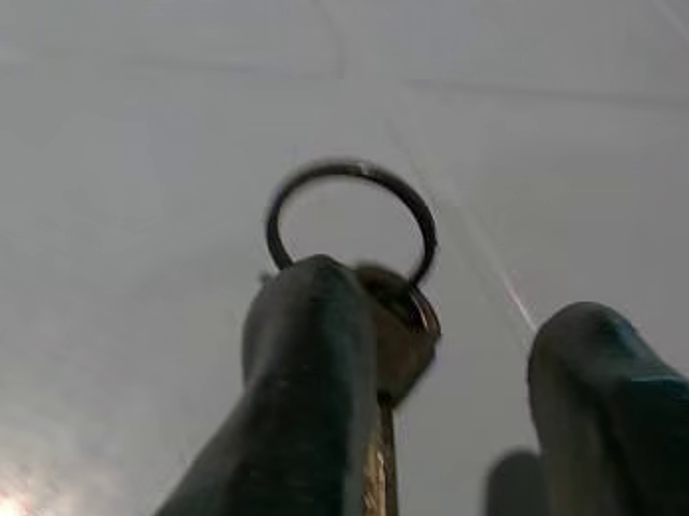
How much is the distance from the point at (177, 288) to the point at (378, 425), in mm? A rough figure will do. Answer: 35
Quick one: depth of the point at (60, 370), in mm? A rough figure will do. Answer: 105
What depth does the camera see the point at (644, 126) at, in mm? A rough figure will do. Answer: 182
The point at (50, 266) is how far from the camera, in mm? A rough figure will do. Answer: 114
Quick one: depth of the point at (52, 233), in mm? A rough figure will do. Answer: 118
I need to know: is the point at (177, 288) over 70mm from the camera? Reply YES or NO. Answer: YES
